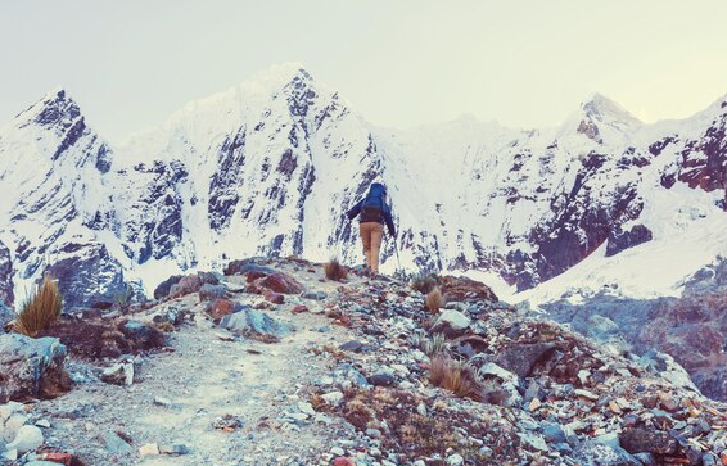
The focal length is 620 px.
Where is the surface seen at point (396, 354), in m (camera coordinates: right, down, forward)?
(0.58, 2.17, 11.07)

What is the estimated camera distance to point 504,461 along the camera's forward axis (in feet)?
24.8

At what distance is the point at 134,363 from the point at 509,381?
6266 millimetres

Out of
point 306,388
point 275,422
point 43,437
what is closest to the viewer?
point 43,437

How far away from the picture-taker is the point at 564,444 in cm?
863

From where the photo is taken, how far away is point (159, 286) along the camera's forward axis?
65.7 ft

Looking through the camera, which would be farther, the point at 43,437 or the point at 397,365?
the point at 397,365

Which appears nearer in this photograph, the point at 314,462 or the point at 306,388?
the point at 314,462

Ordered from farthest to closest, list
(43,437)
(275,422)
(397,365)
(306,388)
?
1. (397,365)
2. (306,388)
3. (275,422)
4. (43,437)

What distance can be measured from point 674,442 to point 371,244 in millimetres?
11767

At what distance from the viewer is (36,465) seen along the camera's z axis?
545cm

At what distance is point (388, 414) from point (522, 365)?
4.70 meters

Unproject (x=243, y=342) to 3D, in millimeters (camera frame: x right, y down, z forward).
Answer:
(-2203, 2005, 11391)

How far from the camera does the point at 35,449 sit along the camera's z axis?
5.86m

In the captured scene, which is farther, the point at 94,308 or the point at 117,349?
the point at 94,308

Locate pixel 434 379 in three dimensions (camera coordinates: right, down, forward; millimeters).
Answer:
(1147, 2361, 10034)

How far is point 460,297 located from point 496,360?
183 inches

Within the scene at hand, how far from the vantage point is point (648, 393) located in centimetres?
1017

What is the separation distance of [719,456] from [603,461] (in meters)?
1.55

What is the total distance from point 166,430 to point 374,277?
1180 centimetres

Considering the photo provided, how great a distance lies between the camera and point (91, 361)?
9.02 metres

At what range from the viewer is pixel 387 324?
13.4 metres

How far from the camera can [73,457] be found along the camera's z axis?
19.0 feet
